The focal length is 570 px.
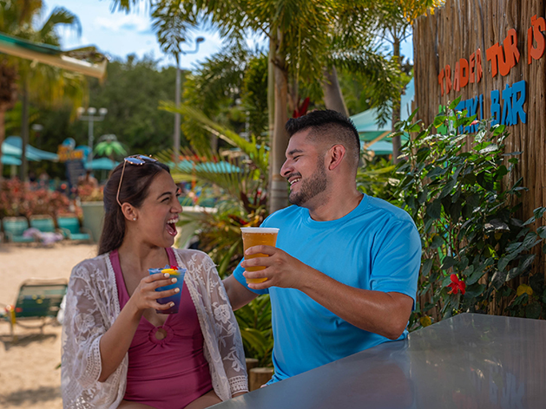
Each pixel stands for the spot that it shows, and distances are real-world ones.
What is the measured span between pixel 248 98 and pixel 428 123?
11.4 ft

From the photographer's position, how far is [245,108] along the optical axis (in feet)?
24.5

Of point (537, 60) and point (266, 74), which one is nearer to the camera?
point (537, 60)

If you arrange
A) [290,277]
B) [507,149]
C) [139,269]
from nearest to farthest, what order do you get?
[290,277]
[139,269]
[507,149]

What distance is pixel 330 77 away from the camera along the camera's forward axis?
7561mm

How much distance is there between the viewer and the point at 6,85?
17196 millimetres

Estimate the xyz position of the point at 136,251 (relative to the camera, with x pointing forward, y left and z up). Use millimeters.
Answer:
(2430, 582, -202)

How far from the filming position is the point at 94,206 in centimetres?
1625

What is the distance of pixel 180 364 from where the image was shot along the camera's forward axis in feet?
7.44

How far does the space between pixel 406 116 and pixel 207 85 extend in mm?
2936

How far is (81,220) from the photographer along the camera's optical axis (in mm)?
16460

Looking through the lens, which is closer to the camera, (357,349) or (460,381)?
(460,381)

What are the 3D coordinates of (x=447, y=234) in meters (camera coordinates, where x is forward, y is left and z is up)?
(3.39, -1.04, -0.18)

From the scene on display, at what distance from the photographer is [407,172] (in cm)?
339

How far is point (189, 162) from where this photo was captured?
6698 millimetres

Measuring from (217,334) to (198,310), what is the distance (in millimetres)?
144

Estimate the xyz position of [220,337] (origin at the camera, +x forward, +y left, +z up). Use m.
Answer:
(2.42, 0.23, -0.57)

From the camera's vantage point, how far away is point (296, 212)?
7.73 ft

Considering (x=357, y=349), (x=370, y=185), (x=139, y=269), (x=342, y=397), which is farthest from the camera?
(x=370, y=185)

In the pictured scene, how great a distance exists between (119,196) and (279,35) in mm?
3126

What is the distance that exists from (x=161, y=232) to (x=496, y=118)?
1949 mm

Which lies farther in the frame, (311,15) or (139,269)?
(311,15)

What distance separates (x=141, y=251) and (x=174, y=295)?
59 cm
